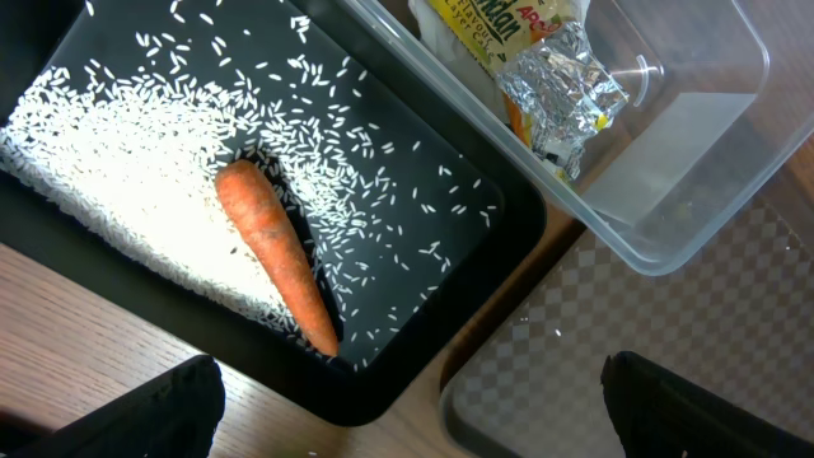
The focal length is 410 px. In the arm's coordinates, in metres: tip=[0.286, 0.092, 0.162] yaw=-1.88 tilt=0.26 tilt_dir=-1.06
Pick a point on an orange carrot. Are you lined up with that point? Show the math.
Orange carrot: at (247, 197)
Where the gripper would land: (360, 211)
Gap right in the image ≈ -0.061 m
Gap up in the image ≈ 0.015 m
Image right, in the arm's axes = (cos(yaw), sin(yaw)) = (cos(-1.88), sin(-1.88)) = (-0.304, -0.953)
Image up, in the arm's axes = (-sin(yaw), cos(yaw)) = (0.953, -0.304)
Move = gap right × image right + gap up × image up = -0.061 × (-0.304, -0.953) + 0.015 × (0.953, -0.304) = (0.033, 0.054) m
Goal = tip + move = (0.286, 0.092) + (0.033, 0.054) = (0.319, 0.146) m
Length of the move = √(0.033² + 0.054²) = 0.063 m
Lined up (within 0.02 m)? 0.063 ≥ 0.02, so no
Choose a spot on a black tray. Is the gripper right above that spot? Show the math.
Black tray: at (349, 396)
Where the gripper would land: (360, 211)
Gap right in the image ≈ -0.011 m
Gap up in the image ≈ -0.127 m
Image right, in the arm's axes = (cos(yaw), sin(yaw)) = (cos(-1.88), sin(-1.88)) = (-0.304, -0.953)
Image up, in the arm's axes = (-sin(yaw), cos(yaw)) = (0.953, -0.304)
Move = gap right × image right + gap up × image up = -0.011 × (-0.304, -0.953) + (-0.127) × (0.953, -0.304) = (-0.118, 0.049) m
Goal = tip + move = (0.286, 0.092) + (-0.118, 0.049) = (0.168, 0.141) m
Length of the move = √((-0.118)² + 0.049²) = 0.128 m
Lined up (within 0.02 m)? 0.128 ≥ 0.02, so no
